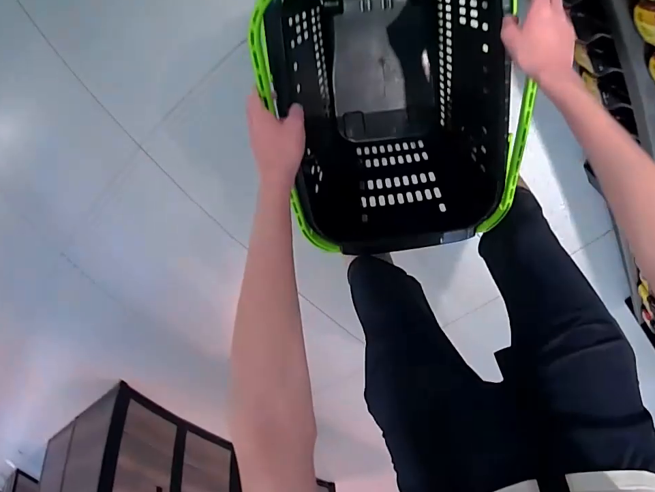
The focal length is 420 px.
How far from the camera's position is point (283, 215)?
1.372 feet

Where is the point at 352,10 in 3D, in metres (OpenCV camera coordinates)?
(0.028, -0.546, 0.868)

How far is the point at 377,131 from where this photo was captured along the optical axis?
1001mm

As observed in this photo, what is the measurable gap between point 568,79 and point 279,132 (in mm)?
311

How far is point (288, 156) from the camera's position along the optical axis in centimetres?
44.4

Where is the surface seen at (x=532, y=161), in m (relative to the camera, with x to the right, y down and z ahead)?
(0.614, -0.261, 1.139)

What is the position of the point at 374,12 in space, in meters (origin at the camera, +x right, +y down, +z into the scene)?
(0.082, -0.547, 0.872)

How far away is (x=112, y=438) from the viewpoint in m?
1.61

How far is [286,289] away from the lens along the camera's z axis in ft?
1.26

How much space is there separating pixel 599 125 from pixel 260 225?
1.074ft

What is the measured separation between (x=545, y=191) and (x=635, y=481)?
1034 mm

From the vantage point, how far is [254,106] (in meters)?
0.49

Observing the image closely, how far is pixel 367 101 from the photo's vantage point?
96.7 centimetres

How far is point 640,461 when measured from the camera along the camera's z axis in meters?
0.34

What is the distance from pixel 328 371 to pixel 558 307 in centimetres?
194.1

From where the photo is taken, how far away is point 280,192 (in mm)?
422
